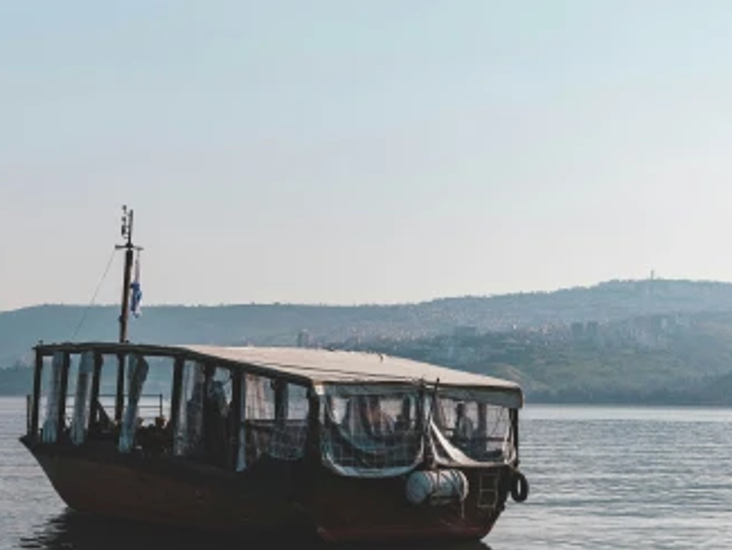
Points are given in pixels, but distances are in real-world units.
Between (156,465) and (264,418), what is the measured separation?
3445 mm

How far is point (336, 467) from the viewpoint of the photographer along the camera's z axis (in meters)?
33.1

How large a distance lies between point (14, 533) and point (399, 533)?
1379 cm

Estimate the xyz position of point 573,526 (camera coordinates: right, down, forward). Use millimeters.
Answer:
(7360, 9003, 47166)

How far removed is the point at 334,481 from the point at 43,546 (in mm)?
9993

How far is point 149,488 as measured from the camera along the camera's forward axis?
37215mm

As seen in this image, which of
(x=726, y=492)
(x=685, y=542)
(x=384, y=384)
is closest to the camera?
(x=384, y=384)

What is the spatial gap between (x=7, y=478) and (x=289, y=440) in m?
37.0

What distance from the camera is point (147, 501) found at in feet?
124

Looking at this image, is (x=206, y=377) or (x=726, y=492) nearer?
(x=206, y=377)

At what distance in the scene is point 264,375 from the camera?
3349 cm

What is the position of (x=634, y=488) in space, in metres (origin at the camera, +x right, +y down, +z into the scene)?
(13.28, 10.67, 66.18)

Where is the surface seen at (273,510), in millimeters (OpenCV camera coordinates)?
(-2365, 6035, 33237)

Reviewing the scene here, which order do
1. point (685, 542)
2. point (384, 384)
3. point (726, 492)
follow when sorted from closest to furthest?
point (384, 384), point (685, 542), point (726, 492)

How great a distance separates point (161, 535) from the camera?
38.7m

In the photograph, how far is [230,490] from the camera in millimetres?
34107

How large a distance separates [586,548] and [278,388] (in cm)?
1165

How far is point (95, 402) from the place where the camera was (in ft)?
137

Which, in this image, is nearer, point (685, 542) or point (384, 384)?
point (384, 384)

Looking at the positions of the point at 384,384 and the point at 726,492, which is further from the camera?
the point at 726,492

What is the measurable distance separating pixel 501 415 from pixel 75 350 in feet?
44.5

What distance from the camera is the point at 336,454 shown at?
3344cm

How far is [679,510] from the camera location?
5432cm
